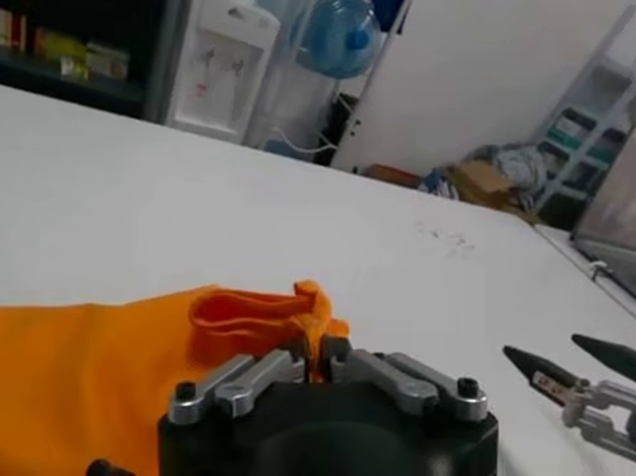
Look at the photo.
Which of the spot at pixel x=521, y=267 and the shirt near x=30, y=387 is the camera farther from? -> The spot at pixel x=521, y=267
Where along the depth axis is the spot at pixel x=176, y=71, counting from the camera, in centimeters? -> 140.5 cm
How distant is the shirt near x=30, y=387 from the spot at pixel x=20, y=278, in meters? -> 0.104 m
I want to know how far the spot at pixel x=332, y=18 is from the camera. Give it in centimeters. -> 149.8 cm
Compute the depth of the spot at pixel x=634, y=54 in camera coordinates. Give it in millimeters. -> 2418 mm
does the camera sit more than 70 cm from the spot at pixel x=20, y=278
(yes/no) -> No
